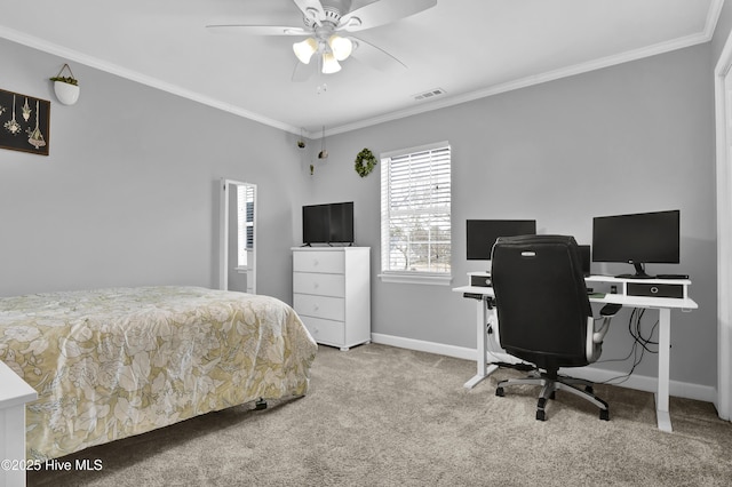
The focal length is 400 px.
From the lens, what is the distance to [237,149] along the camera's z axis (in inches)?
163

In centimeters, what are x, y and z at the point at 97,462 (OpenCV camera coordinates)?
(-128, 105, 193)

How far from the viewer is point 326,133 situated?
4863 millimetres

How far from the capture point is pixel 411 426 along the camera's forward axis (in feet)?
7.65

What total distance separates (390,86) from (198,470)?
313cm

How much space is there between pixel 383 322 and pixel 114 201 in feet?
8.99

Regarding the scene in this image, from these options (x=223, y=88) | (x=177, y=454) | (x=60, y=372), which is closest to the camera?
(x=60, y=372)

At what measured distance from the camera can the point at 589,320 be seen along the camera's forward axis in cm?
232

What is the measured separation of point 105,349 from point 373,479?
4.45 ft

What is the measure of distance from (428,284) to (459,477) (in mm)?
2291

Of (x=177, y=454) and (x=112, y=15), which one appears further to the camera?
(x=112, y=15)

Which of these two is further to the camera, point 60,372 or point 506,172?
point 506,172

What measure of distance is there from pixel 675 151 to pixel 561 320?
62.3 inches

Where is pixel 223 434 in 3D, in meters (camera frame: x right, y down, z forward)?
(-0.78, 1.05, 2.22)

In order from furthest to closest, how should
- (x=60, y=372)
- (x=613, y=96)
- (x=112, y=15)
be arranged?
(x=613, y=96)
(x=112, y=15)
(x=60, y=372)

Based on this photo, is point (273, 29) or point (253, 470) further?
point (273, 29)

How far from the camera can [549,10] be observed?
8.00ft

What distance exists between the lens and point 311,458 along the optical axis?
1.98 metres

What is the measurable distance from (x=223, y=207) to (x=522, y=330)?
2.90m

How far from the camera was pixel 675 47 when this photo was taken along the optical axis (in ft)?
9.23

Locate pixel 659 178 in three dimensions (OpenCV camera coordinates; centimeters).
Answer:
(209, -46, 288)

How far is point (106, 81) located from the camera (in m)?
3.14

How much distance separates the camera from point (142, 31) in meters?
2.66
